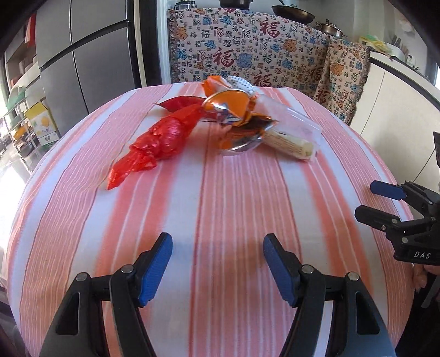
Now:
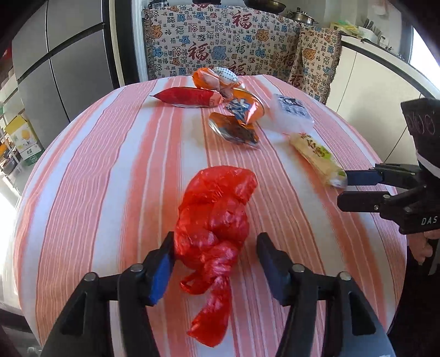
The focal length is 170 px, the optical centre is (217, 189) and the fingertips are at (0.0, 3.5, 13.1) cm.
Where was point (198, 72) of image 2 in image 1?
[209, 81]
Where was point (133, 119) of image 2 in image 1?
[135, 128]
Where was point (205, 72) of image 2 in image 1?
[217, 81]
